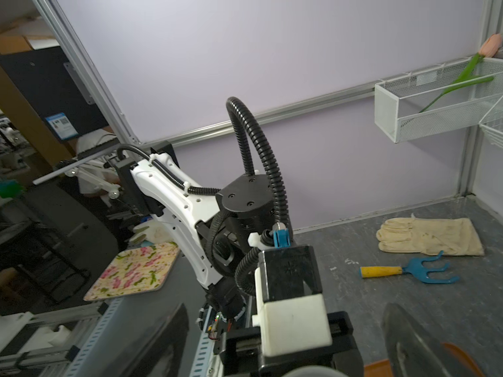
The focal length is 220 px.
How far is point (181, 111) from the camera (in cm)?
63.6
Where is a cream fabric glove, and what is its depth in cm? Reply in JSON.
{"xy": [405, 235], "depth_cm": 64.5}
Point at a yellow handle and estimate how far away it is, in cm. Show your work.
Pixel: (368, 271)
Opposite edges: (360, 272), (402, 271)
Size in the image = √((402 - 360)² + (272 - 271)²) = 42 px
Physical size ≈ 10.2 cm
Depth = focal length × physical size / size in the image = 220 × 10.2 / 42 = 53.4 cm
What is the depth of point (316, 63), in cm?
58.5
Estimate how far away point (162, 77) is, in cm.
59.6
